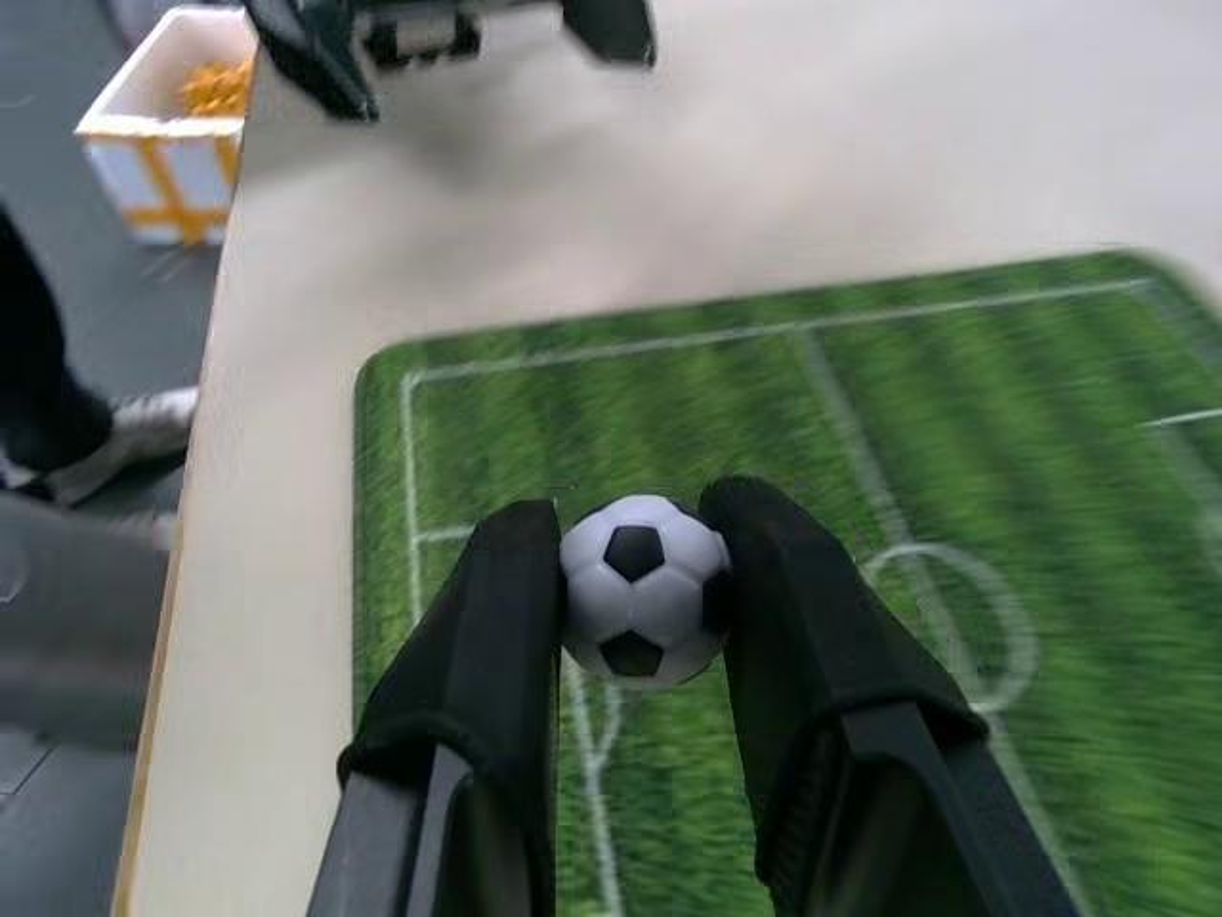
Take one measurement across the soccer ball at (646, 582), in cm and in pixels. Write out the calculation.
Real size: about 2.1 cm
Edge pixels: (646, 495), (646, 688)
Size in pixels = 688 - 495 = 193 px
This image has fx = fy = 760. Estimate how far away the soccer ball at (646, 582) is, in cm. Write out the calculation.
Distance from the camera = focal length * real size / size in pixels = 760 * 2.1 / 193 = 8.3 cm
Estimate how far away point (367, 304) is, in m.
0.201
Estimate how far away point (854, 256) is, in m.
0.208
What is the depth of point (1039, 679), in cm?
13.7
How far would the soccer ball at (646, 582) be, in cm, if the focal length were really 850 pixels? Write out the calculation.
Distance from the camera = focal length * real size / size in pixels = 850 * 2.1 / 193 = 9.2 cm
